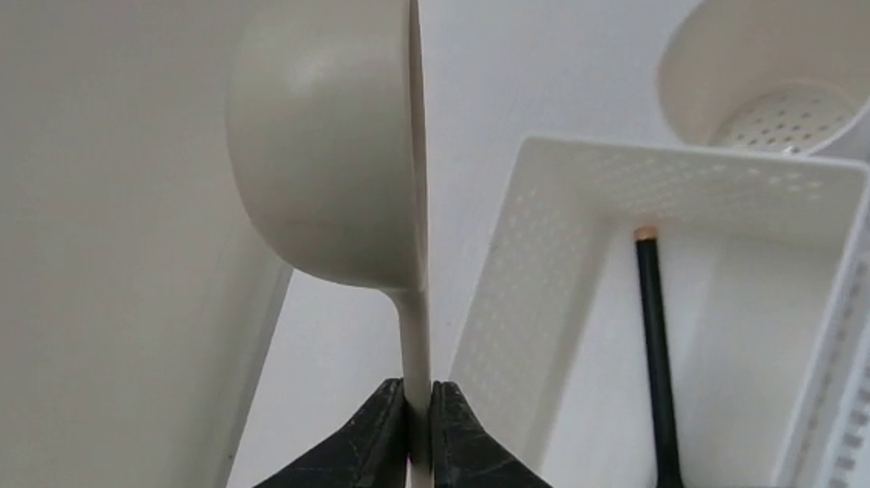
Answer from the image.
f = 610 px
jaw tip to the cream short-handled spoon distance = 3.4 inches.
